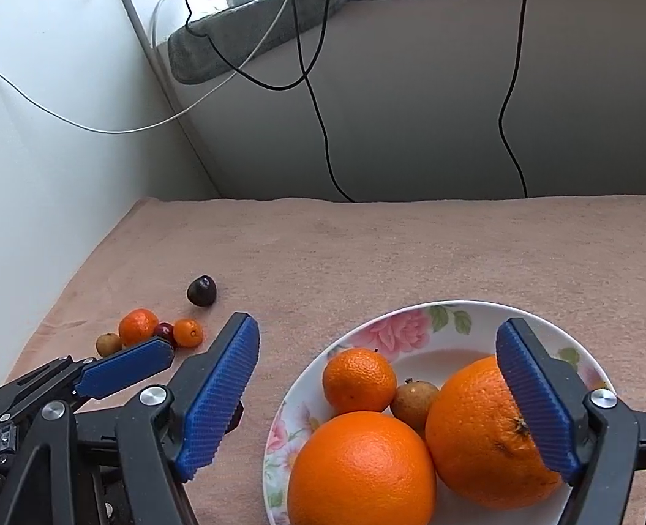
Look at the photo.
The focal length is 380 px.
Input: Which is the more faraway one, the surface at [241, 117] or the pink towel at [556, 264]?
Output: surface at [241, 117]
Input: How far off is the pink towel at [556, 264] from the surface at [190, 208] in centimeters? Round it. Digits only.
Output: 41
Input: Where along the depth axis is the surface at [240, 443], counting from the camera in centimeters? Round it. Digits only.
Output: 23
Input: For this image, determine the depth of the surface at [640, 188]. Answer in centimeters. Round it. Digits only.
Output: 33
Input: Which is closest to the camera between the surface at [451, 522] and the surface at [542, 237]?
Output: surface at [451, 522]
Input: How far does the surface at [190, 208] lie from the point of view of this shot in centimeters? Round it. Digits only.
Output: 45
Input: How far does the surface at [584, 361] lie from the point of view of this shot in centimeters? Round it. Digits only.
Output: 15
